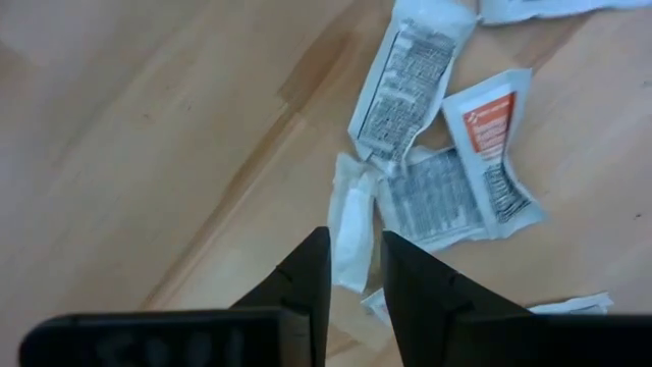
The camera is staying still. Which way should the orange-labelled packet located at (492, 143) move so it's centred from side to side in the photo? left
Which way along the image's horizontal axis does the small white folded packet located at (355, 220) need to go to meet the orange-labelled packet located at (492, 143)? Reply with left or right. right
Is the grey printed packet located at (436, 197) to the left or right of the gripper in the image? right
